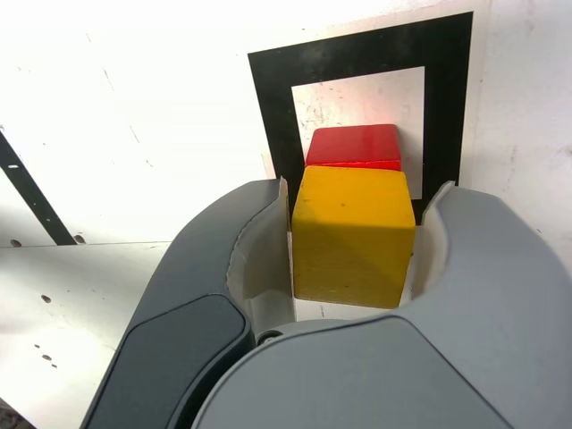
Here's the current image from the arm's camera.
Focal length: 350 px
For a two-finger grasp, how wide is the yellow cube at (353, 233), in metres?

0.039 metres

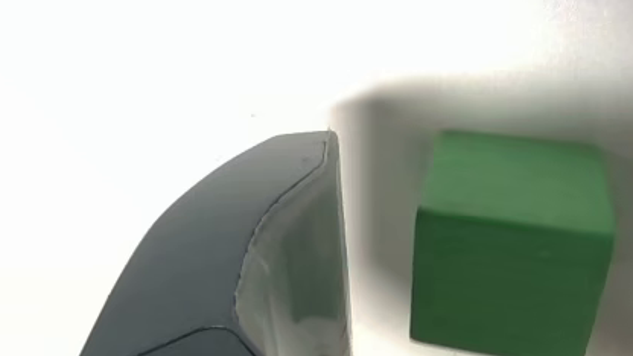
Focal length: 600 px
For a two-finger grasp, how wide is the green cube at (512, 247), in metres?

0.039 metres

